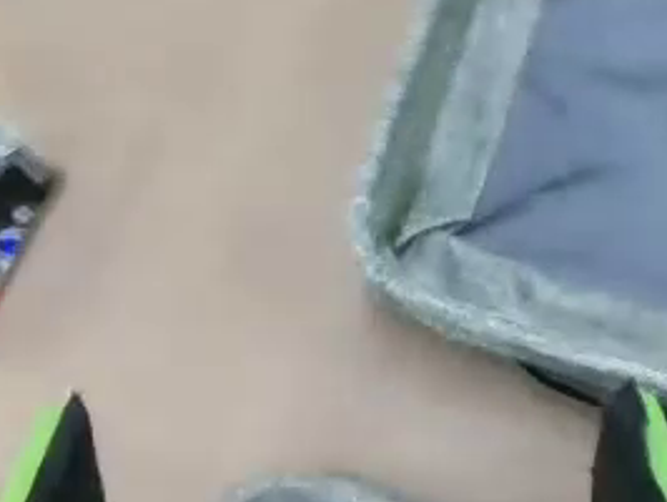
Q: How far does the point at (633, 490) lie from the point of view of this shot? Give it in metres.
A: That's 0.122 metres.
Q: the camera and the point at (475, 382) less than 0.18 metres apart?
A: no
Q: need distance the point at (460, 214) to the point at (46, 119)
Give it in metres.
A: Close to 0.211 metres.
